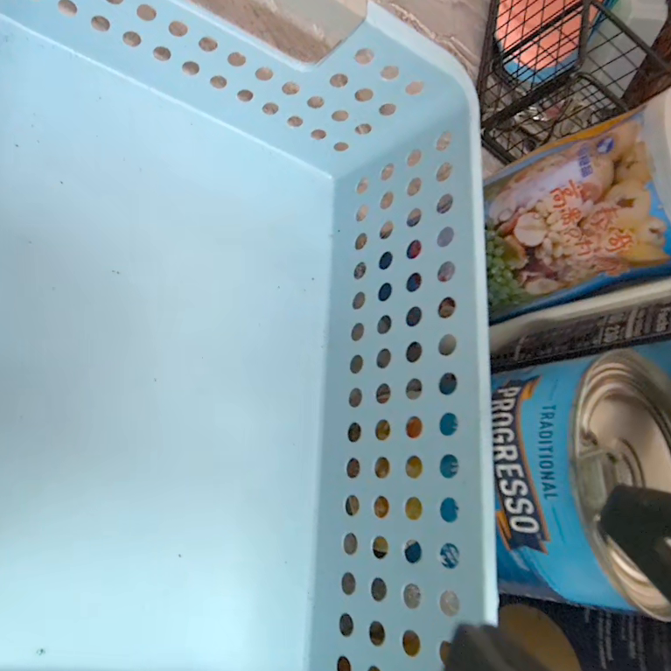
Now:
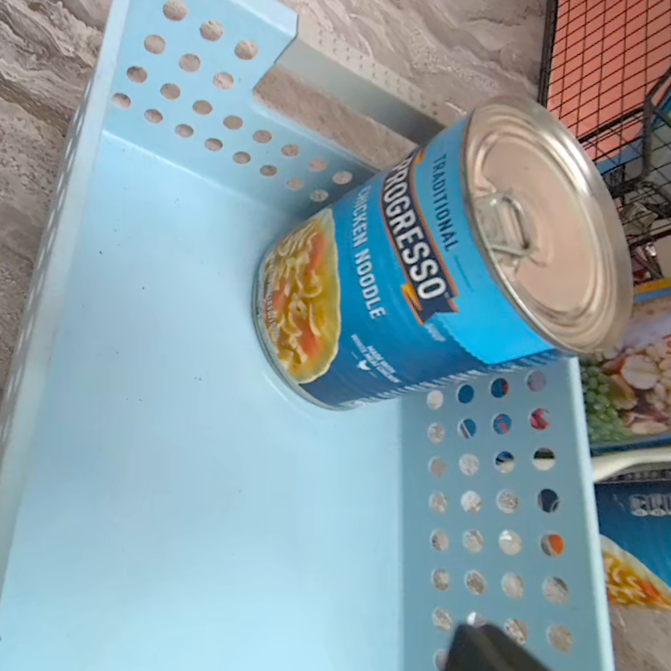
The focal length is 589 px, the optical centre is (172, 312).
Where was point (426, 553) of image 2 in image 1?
[343, 423]
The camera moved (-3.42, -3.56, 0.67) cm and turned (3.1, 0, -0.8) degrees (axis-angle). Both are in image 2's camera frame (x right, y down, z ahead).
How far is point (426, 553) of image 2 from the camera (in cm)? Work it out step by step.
Same point in image 1: (343, 423)
Lens distortion: small, but non-square pixels can throw off triangulation
Depth ≈ 25.6 cm
